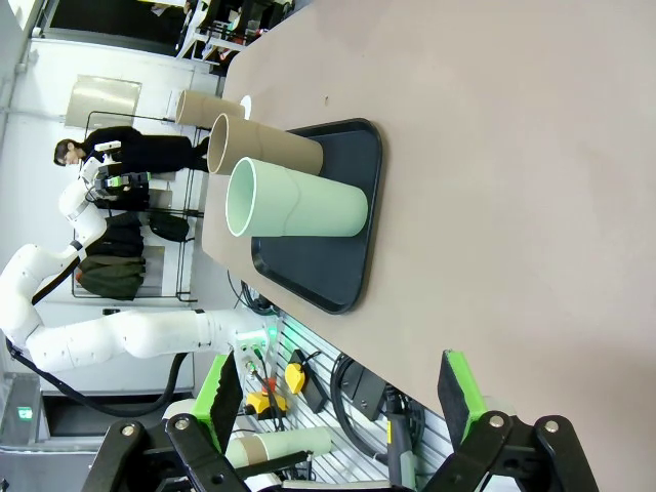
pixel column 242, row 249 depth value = 801 millimeters
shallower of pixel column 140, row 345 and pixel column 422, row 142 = pixel column 422, row 142
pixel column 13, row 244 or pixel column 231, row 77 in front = pixel column 231, row 77
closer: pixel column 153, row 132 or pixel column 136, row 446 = pixel column 136, row 446
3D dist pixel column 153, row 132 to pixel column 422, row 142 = 4154 millimeters
